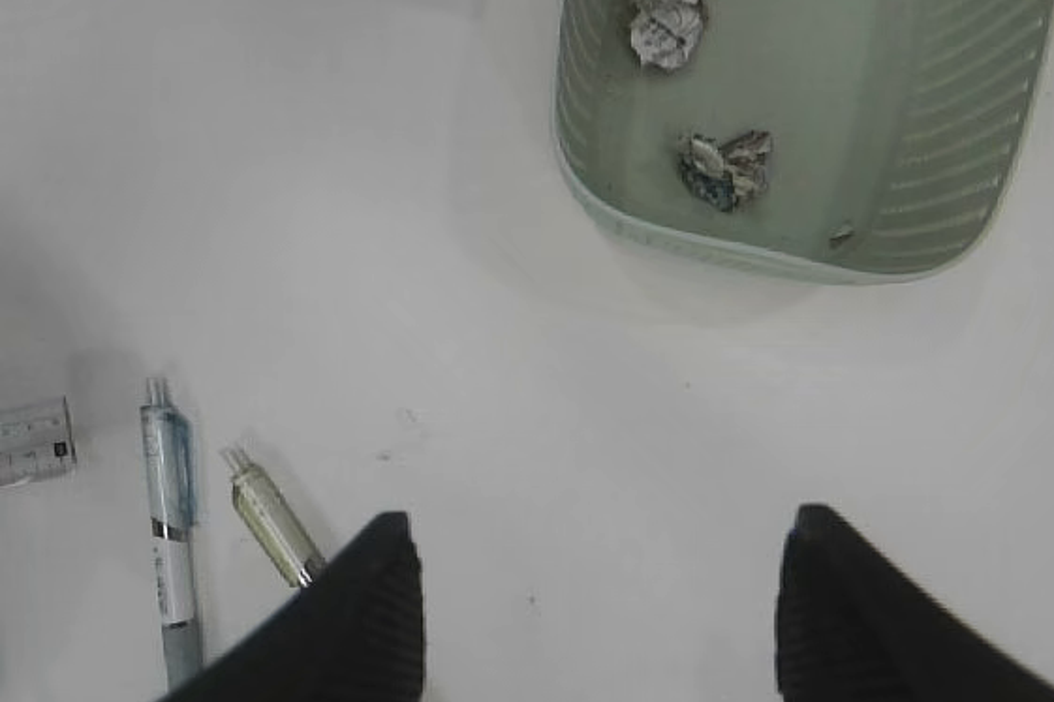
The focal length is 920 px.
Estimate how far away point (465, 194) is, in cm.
38.0
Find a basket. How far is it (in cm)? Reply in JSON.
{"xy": [977, 136], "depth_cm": 32.6}
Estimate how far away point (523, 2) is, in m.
0.39
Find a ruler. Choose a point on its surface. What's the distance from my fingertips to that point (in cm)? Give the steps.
Where the fingertips would meet: pixel (596, 535), depth ~ 12.1 cm
Ruler: pixel (34, 443), depth ~ 36.2 cm
Forward = object depth - fingertip depth = 36.2 - 12.1 = 24.1 cm
Right of the fingertips ~ -22.1 cm
Down from the fingertips ~ 1.4 cm
Distance = sqrt(forward**2 + right**2 + down**2) = sqrt(24.1**2 + (-22.1)**2 + 1.4**2) = 32.7 cm
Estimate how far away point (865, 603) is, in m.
0.09
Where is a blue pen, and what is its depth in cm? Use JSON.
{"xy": [171, 528], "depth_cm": 35.6}
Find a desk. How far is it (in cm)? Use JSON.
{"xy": [620, 415], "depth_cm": 37.6}
